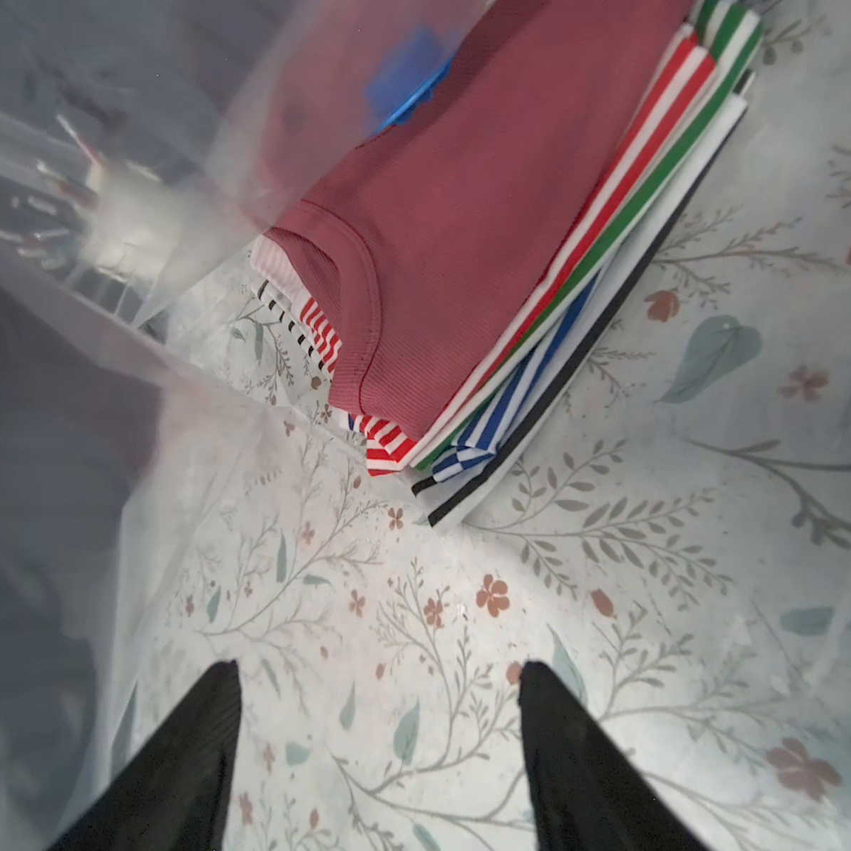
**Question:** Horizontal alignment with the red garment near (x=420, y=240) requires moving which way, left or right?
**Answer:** Right, I think.

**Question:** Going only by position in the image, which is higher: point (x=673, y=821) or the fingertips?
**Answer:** The fingertips are higher in the image.

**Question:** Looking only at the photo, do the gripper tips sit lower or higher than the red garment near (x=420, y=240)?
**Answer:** In the photo, the gripper tips appear lower than the red garment near (x=420, y=240).

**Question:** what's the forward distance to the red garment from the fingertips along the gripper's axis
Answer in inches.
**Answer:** Looks like 6.8 inches.

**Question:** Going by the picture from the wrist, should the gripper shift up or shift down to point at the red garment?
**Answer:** That's a move up.

